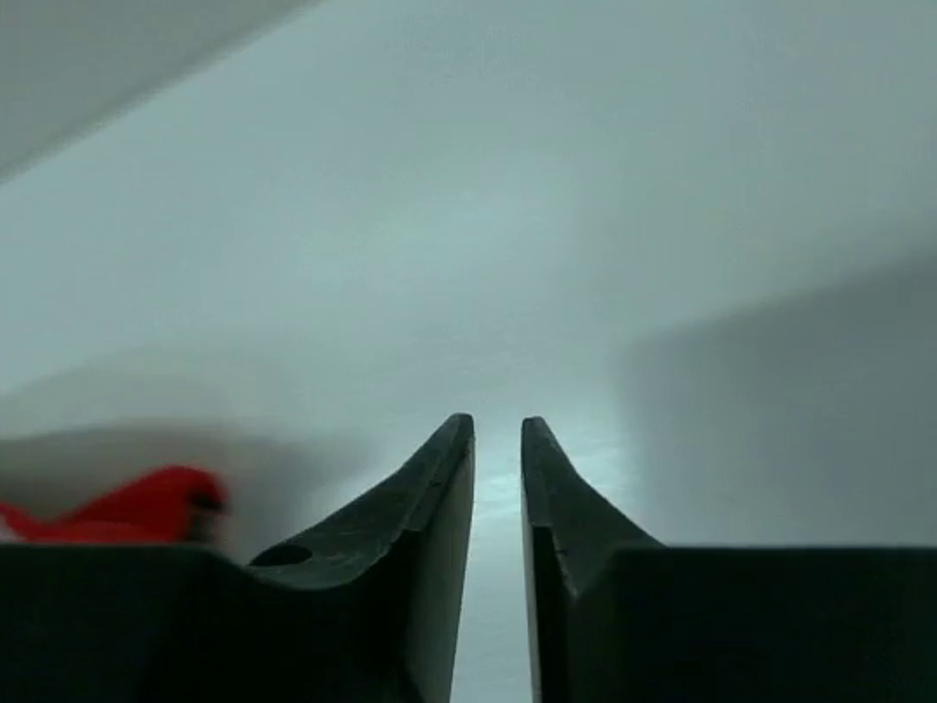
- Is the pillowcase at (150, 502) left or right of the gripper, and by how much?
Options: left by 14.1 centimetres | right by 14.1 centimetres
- left by 14.1 centimetres
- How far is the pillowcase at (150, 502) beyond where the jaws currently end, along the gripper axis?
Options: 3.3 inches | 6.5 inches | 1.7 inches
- 1.7 inches
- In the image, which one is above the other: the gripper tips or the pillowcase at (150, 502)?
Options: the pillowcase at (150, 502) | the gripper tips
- the gripper tips
